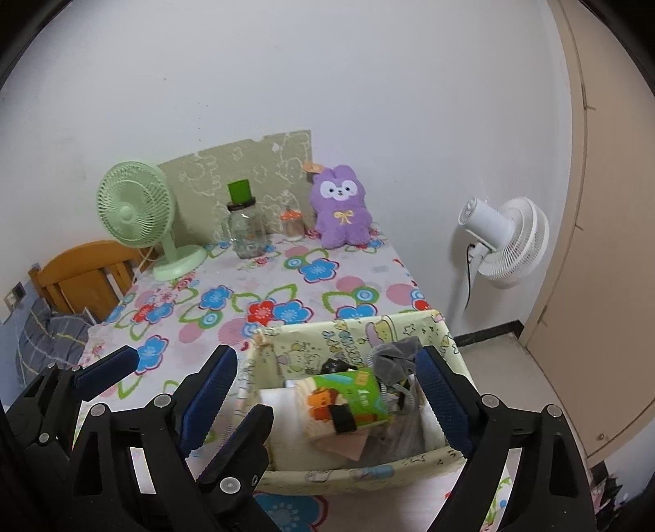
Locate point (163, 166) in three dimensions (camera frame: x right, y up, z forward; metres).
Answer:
(-0.470, 0.334, 0.570)

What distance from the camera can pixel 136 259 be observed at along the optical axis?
2.211 feet

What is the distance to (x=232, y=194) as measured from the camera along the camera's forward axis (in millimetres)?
530

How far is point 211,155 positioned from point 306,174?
0.904 ft

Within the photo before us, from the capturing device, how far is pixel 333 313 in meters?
0.41

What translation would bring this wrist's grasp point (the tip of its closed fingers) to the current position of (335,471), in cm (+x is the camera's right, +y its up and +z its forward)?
(0.6, -9.0, 0.3)

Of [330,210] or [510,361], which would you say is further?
[510,361]

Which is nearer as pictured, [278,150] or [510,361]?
[278,150]

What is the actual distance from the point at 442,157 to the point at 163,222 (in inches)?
30.25

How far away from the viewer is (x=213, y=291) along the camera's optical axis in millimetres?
500

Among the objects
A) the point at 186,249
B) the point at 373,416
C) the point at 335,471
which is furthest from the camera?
the point at 186,249

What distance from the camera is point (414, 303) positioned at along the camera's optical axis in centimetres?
40.8

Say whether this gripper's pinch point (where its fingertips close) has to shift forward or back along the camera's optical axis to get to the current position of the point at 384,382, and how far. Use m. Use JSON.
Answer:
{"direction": "forward", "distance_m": 0.073}

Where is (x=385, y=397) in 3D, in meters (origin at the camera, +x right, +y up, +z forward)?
(0.053, -0.103, 0.201)

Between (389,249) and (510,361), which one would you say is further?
(510,361)

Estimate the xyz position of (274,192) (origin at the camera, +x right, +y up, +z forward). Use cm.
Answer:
(-14.1, 24.5, 66.3)

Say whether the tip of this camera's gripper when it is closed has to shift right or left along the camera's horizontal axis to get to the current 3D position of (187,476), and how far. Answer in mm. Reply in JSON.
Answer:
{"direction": "left", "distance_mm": 38}

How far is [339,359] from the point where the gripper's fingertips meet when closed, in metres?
0.15

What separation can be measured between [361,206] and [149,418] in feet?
1.97

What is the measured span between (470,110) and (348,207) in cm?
51.7

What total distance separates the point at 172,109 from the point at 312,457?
0.81 metres

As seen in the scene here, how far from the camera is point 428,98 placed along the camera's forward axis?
530 mm

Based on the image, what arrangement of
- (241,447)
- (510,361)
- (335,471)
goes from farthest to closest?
(510,361), (335,471), (241,447)

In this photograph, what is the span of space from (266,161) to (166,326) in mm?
479

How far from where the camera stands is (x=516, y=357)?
1024 mm

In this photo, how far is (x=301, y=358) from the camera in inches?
10.58

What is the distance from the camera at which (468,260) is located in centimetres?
65.8
